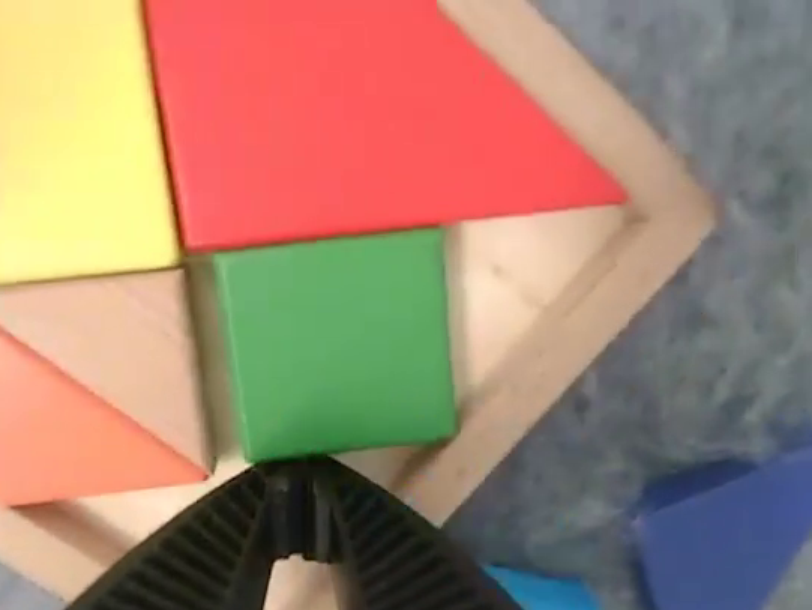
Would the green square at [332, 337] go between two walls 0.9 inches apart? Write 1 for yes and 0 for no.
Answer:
0
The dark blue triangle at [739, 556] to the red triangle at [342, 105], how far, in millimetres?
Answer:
That's roughly 107 millimetres.
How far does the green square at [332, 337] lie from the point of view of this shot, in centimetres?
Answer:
About 10.9 centimetres from the camera.
